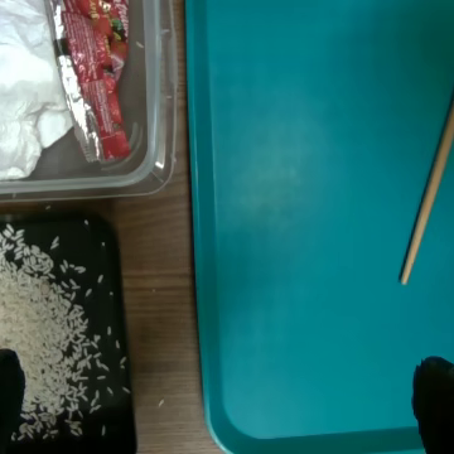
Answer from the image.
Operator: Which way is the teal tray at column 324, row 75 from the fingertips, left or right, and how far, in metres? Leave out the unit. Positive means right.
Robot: 0.078
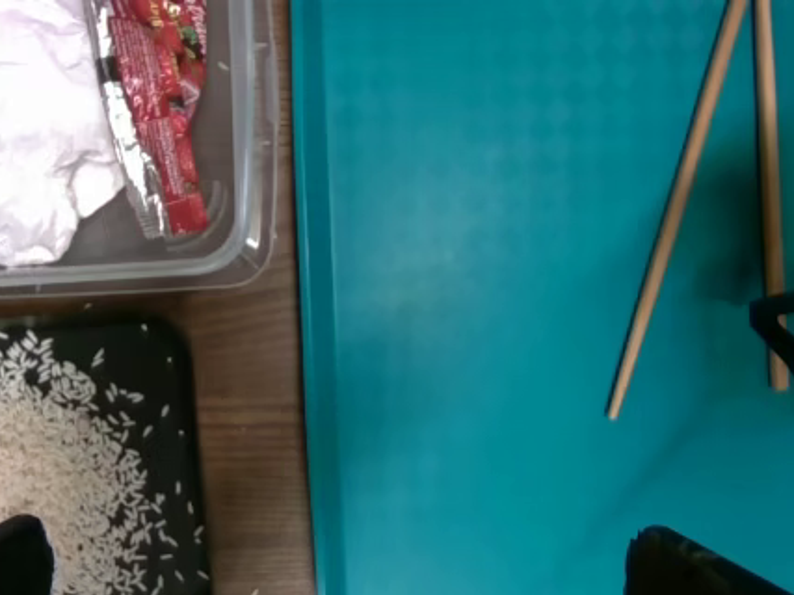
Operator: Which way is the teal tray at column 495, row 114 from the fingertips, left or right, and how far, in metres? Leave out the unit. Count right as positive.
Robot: 0.078
